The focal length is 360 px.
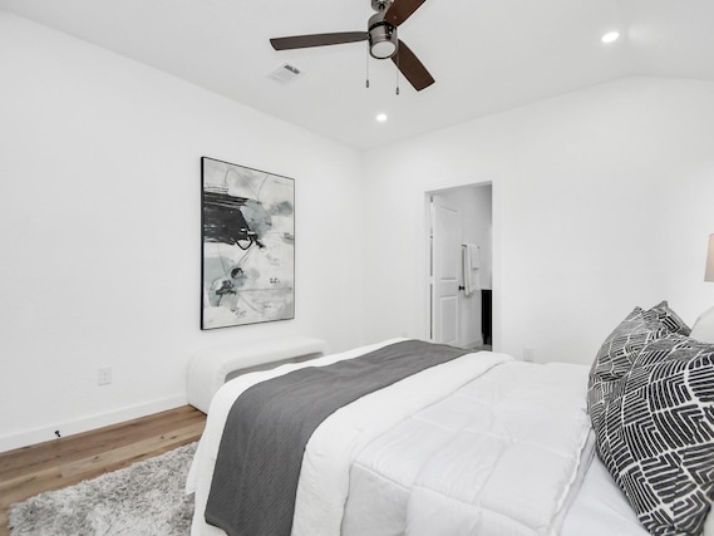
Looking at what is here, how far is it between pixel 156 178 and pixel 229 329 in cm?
142

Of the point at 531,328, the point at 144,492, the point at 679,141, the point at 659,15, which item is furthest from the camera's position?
the point at 531,328

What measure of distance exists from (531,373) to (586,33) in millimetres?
2256

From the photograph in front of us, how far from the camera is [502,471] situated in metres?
0.95

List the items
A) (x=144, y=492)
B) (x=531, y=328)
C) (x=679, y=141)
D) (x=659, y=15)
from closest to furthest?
1. (x=144, y=492)
2. (x=659, y=15)
3. (x=679, y=141)
4. (x=531, y=328)

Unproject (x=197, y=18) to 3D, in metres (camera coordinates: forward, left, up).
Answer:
(2.28, 1.02, 1.59)

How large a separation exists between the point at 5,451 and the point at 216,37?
2.98 m

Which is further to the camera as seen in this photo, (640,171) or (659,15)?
(640,171)

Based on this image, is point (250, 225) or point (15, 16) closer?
point (15, 16)

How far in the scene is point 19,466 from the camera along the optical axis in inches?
79.6

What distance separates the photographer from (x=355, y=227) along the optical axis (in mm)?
4621

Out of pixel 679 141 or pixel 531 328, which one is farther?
pixel 531 328

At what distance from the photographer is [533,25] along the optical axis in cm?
233

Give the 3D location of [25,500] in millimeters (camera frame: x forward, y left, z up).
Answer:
(1727, 1619, -1135)

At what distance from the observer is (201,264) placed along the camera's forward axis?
10.1 ft

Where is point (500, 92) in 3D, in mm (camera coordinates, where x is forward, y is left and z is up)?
(3205, -1268, 1559)

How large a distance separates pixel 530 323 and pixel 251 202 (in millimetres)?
2885

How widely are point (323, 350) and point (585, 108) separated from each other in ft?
10.5

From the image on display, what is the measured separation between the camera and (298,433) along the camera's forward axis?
1.22 meters

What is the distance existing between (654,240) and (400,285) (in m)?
2.36

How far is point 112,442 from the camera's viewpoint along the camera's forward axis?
2.31 m

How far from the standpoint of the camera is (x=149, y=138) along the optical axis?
111 inches

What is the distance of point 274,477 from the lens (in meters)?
1.21
